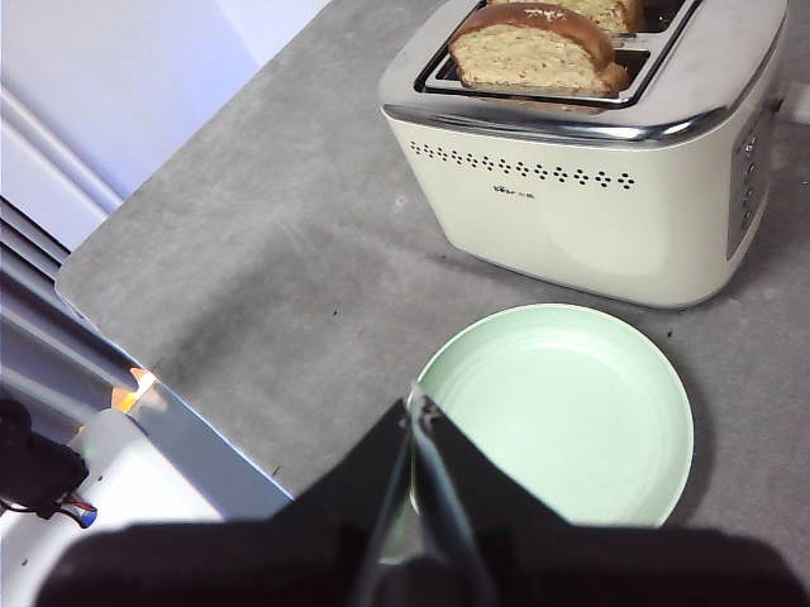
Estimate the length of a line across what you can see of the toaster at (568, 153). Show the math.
Real size ~ 24.5 cm
Edges: (404, 153), (768, 153)
Size in pixels = 768 - 404 = 364 px
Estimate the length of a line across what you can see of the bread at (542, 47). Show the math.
Real size ~ 9.9 cm
Edges: (449, 43), (612, 51)
Size in pixels = sqrt((612 - 449)**2 + (51 - 43)**2) = 163 px
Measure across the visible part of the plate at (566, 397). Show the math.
Real size ~ 18.8 cm
Edges: (474, 324), (681, 489)
Size in pixels = sqrt((681 - 474)**2 + (489 - 324)**2) = 265 px
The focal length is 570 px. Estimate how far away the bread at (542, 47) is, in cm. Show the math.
Distance = focal length * real size / size in pixels = 570 * 9.9 / 163 = 34.6 cm
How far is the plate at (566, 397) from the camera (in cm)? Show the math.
Distance = focal length * real size / size in pixels = 570 * 18.8 / 265 = 40.4 cm
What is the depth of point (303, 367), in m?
0.533
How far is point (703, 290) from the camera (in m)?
0.398
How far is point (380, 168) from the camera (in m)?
0.666
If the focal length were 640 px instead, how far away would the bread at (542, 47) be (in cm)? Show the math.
Distance = focal length * real size / size in pixels = 640 * 9.9 / 163 = 38.9 cm
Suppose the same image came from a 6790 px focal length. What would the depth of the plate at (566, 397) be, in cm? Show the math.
Distance = focal length * real size / size in pixels = 6790 * 18.8 / 265 = 481.7 cm
